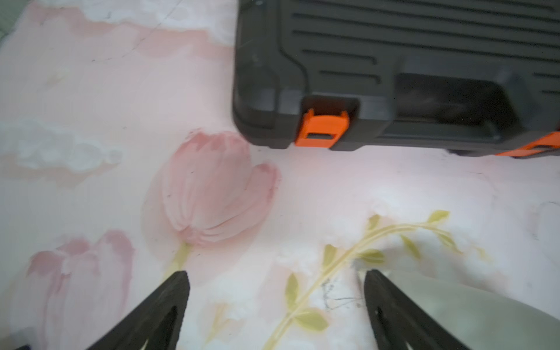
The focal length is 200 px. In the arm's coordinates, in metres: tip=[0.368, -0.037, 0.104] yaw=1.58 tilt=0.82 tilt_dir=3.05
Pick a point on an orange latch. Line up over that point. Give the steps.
Orange latch: at (323, 129)
Spot straight below the gripper: (266, 264)
Error right in the image ~ 0.043 m
Error up in the image ~ 0.099 m
Image right, in the arm's axes = (cos(yaw), sin(yaw)) = (cos(1.58), sin(1.58)) = (-0.009, 1.000)
Image up, in the arm's axes = (-sin(yaw), cos(yaw)) = (-1.000, -0.009)
Move = error right * image right + error up * image up = 0.043 * (-0.009, 1.000) + 0.099 * (-1.000, -0.009) = (-0.099, 0.042) m
Goal = tip + move = (0.368, -0.037) + (-0.099, 0.042) = (0.269, 0.005) m
Length of the move = sqrt((-0.099)**2 + 0.042**2) = 0.108 m
Lined up to begin with (within 0.02 m)? 0.108 >= 0.02, so no
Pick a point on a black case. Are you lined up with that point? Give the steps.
Black case: at (440, 73)
Spot straight below the gripper: (266, 264)
Error right in the image ~ 0.146 m
Error up in the image ~ 0.147 m
Image right, in the arm's axes = (cos(yaw), sin(yaw)) = (cos(1.58), sin(1.58)) = (-0.009, 1.000)
Image up, in the arm's axes = (-sin(yaw), cos(yaw)) = (-1.000, -0.009)
Move = error right * image right + error up * image up = 0.146 * (-0.009, 1.000) + 0.147 * (-1.000, -0.009) = (-0.148, 0.145) m
Goal = tip + move = (0.368, -0.037) + (-0.148, 0.145) = (0.220, 0.108) m
Length of the move = sqrt((-0.148)**2 + 0.145**2) = 0.207 m
Lined up (within 0.02 m)? 0.207 >= 0.02, so no
